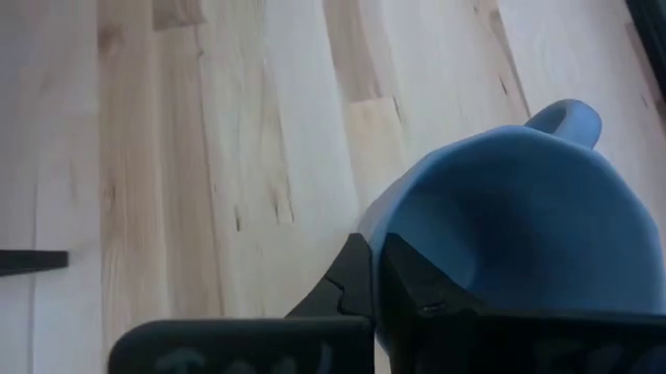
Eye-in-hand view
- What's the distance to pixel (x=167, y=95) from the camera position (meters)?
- 0.246 meters
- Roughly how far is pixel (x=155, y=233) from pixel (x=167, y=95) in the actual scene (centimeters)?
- 10.1 centimeters
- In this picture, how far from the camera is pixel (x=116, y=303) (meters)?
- 0.216 meters
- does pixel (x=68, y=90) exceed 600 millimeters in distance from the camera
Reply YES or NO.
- NO
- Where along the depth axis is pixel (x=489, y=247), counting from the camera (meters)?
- 0.145 meters
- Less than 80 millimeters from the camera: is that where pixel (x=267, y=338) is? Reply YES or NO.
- YES
